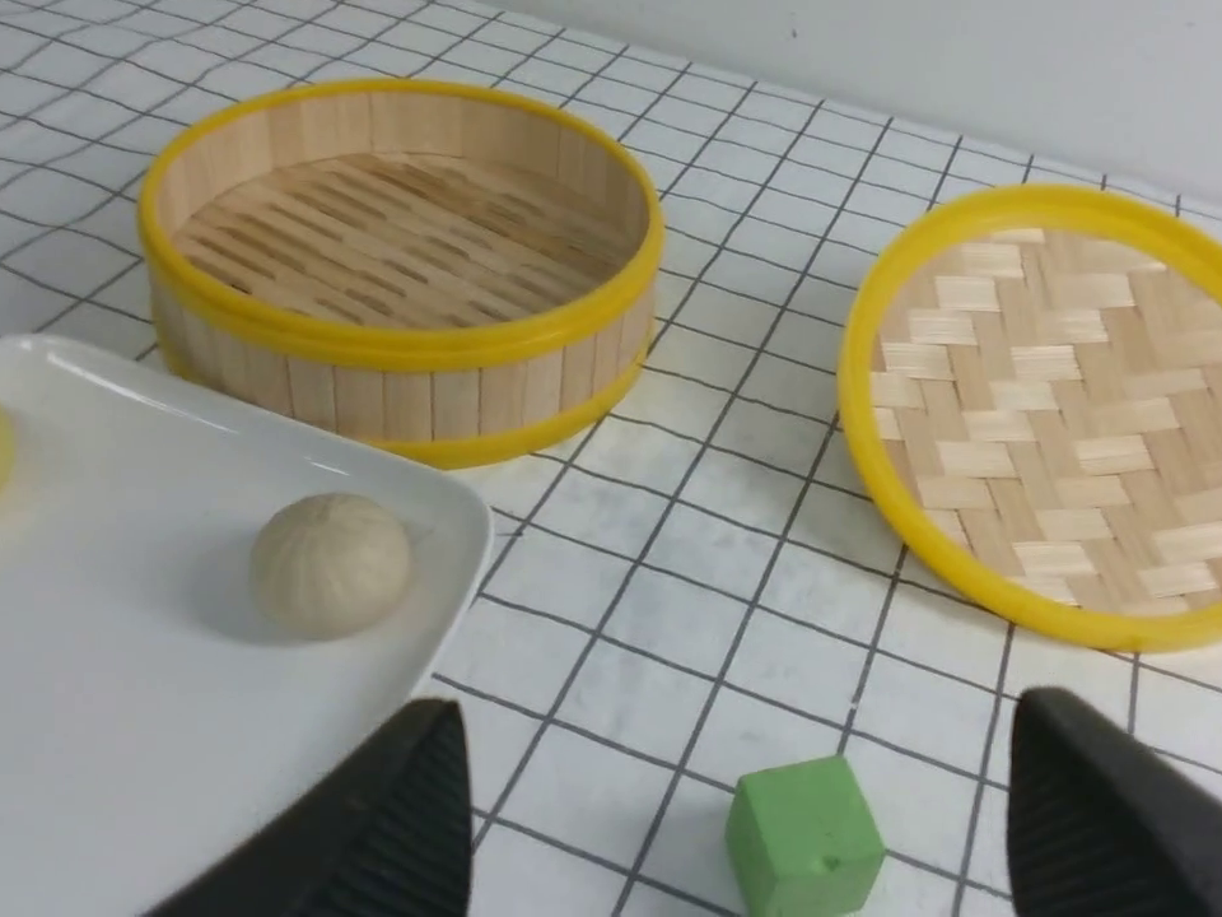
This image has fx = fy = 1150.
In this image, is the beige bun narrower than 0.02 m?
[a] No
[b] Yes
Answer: a
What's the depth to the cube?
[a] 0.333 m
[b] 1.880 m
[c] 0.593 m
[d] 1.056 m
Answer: a
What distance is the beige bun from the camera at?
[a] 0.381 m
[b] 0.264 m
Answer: a
